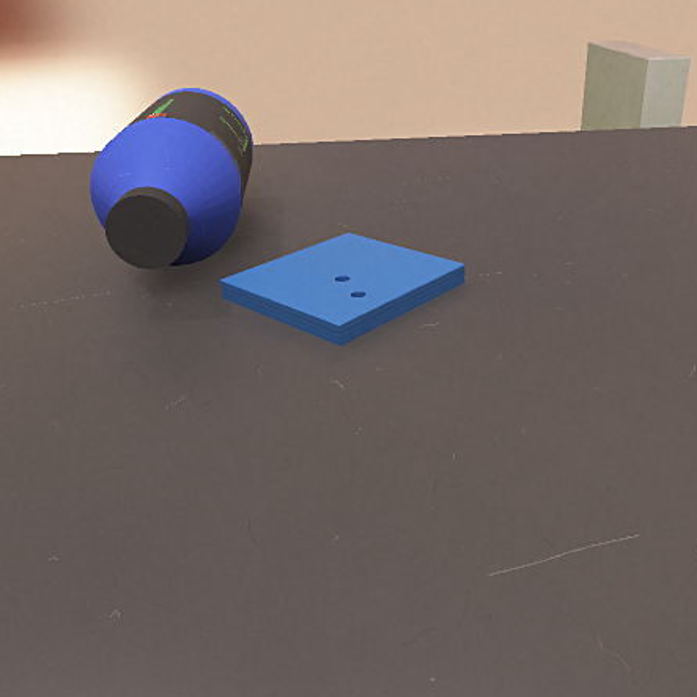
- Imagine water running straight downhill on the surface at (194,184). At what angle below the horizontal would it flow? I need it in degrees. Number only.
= 63
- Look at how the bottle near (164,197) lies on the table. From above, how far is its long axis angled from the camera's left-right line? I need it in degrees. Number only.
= 86
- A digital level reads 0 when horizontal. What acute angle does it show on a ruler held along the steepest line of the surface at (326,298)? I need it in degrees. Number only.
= 0
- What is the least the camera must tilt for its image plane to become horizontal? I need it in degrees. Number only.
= 62
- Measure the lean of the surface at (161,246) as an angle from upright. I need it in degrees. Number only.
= 0
